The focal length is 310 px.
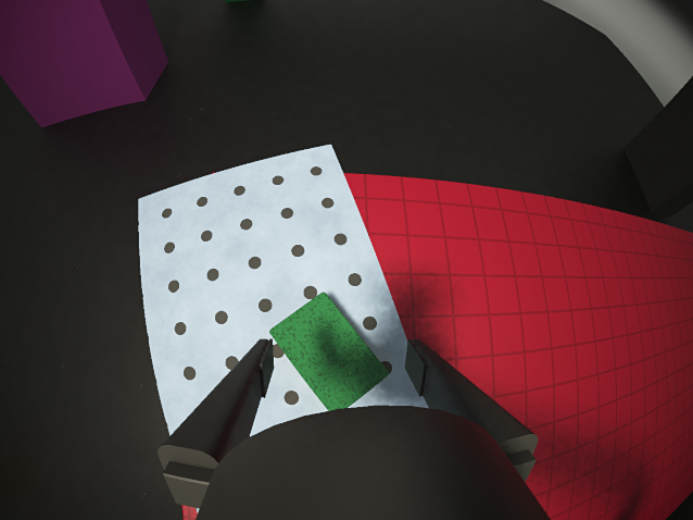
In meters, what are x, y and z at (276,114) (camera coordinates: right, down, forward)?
(-0.294, -0.621, 1.191)

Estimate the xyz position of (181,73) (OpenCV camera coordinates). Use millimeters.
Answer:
(-877, -1017, 1286)

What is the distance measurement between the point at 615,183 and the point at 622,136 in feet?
2.410

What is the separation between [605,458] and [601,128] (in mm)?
2241

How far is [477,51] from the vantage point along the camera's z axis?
1594 mm

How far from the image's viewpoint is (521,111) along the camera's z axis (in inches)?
54.91

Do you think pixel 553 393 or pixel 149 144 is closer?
pixel 553 393

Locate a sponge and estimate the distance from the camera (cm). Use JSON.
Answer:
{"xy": [328, 353], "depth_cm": 26.8}

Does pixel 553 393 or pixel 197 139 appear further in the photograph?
pixel 197 139

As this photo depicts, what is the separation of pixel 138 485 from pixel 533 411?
1.105 meters

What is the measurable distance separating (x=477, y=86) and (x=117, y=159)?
1.857 meters

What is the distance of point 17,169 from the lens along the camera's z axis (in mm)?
1008

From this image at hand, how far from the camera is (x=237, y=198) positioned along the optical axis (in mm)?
351

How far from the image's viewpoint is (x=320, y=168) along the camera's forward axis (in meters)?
0.376

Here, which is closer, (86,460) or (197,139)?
(86,460)

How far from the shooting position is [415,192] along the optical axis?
0.378 metres

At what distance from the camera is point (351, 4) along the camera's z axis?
1688 mm

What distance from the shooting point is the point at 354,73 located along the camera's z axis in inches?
52.80
